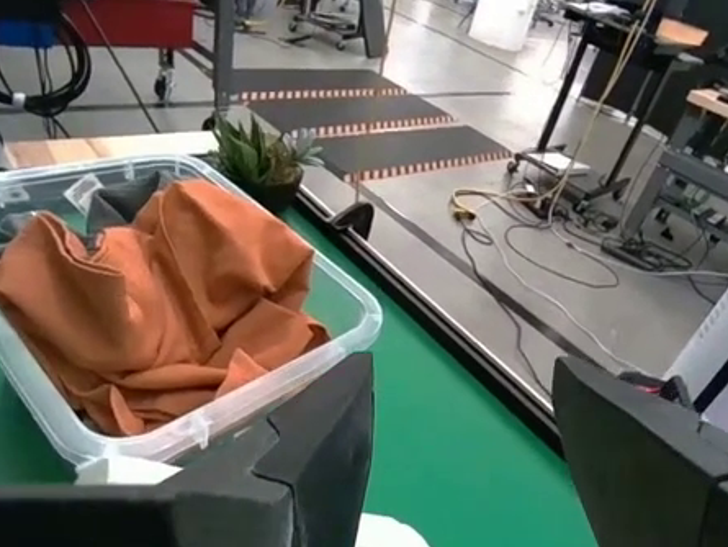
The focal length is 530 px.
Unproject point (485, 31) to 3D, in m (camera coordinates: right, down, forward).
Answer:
(1.320, -2.619, 5.654)

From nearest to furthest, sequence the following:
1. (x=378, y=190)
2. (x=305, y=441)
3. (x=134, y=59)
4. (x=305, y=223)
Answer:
1. (x=305, y=441)
2. (x=305, y=223)
3. (x=378, y=190)
4. (x=134, y=59)

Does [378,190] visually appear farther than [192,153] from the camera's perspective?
Yes

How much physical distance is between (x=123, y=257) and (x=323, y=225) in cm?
37.7

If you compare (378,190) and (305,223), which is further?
(378,190)

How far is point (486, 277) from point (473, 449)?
1.88m

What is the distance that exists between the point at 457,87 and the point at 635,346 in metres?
3.17

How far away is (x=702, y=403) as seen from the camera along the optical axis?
1639 millimetres

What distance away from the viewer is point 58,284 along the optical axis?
28.1cm

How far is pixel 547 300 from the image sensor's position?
2.22 metres

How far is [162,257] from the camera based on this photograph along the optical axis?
35.8 cm

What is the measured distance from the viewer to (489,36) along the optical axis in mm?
5648

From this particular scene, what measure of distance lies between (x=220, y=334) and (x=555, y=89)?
5206mm

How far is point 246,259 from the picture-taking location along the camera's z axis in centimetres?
34.8

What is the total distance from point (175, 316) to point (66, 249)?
0.08 metres

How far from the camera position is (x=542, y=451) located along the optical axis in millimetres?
464

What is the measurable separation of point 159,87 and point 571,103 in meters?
2.71

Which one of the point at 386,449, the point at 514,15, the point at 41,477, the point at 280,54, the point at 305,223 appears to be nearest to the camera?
the point at 41,477

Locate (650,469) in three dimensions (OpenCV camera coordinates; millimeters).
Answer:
(37, 25, 65)

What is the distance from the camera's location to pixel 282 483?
60 millimetres

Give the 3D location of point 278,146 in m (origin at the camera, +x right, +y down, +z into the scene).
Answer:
(-0.098, -0.148, 0.634)

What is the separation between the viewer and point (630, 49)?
2.49m

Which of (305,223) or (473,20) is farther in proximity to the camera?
(473,20)
